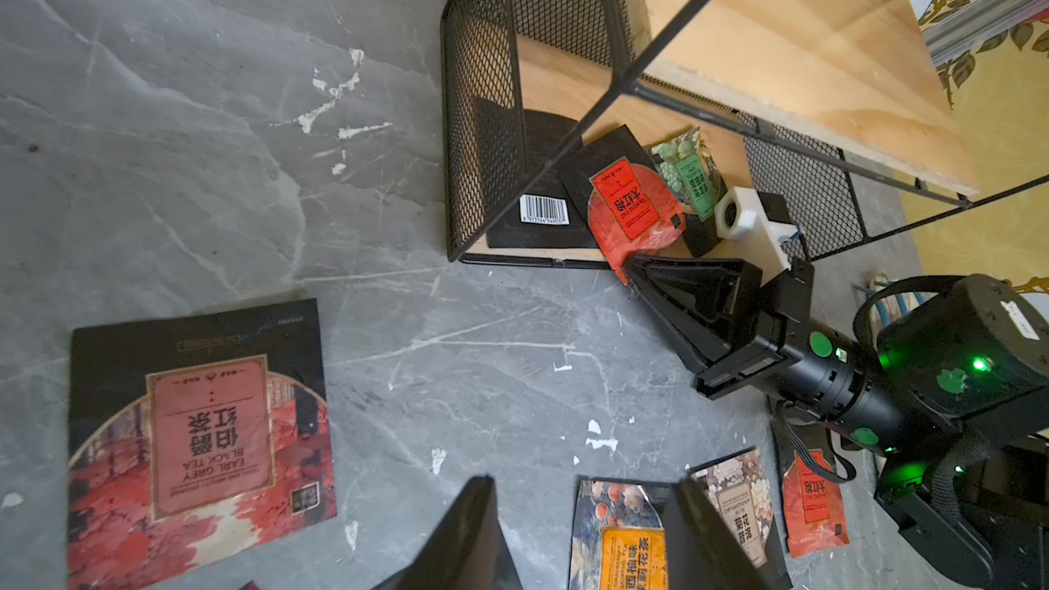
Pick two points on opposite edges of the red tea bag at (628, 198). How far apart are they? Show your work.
True size: about 5.8 cm
Endpoints: (588, 224), (662, 178)
Size in the image = sqrt((662 - 588)^2 + (224 - 178)^2) = 87 px
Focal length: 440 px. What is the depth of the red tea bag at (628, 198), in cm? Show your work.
Depth = focal length * true size / size in the image = 440 * 5.8 / 87 = 29.3 cm
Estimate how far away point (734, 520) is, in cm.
30.5
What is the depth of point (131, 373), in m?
0.17
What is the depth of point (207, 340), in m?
0.18
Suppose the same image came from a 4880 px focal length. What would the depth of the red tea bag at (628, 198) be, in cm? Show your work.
Depth = focal length * true size / size in the image = 4880 * 5.8 / 87 = 325.3 cm
